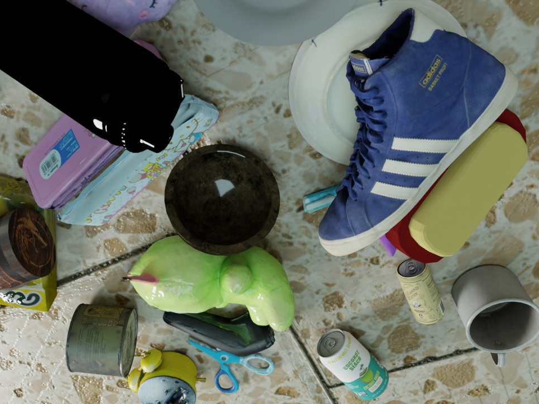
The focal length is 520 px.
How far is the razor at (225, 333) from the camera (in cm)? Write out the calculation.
Opposite edges: (170, 325), (269, 326)
Physical size across the view ≈ 13.2 cm
Size in the image = sqrt((269 - 170)^2 + (326 - 325)^2) = 99 px
Distance from the camera = focal length * physical size / size in the image = 520 * 13.2 / 99 = 69.3 cm
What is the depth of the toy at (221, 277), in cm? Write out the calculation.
Opposite edges: (129, 270), (294, 299)
Physical size across the view ≈ 19.7 cm
Size in the image = sqrt((294 - 129)^2 + (299 - 270)^2) = 168 px
Distance from the camera = focal length * physical size / size in the image = 520 * 19.7 / 168 = 61.0 cm
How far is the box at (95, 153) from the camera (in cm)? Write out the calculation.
Opposite edges: (60, 220), (195, 96)
Physical size across the view ≈ 20.1 cm
Size in the image = sqrt((195 - 60)^2 + (220 - 96)^2) = 183 px
Distance from the camera = focal length * physical size / size in the image = 520 * 20.1 / 183 = 57.1 cm
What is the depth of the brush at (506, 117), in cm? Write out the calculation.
Opposite edges: (521, 122), (391, 256)
Physical size across the view ≈ 18.8 cm
Size in the image = sqrt((521 - 391)^2 + (256 - 122)^2) = 187 px
Distance from the camera = focal length * physical size / size in the image = 520 * 18.8 / 187 = 52.3 cm
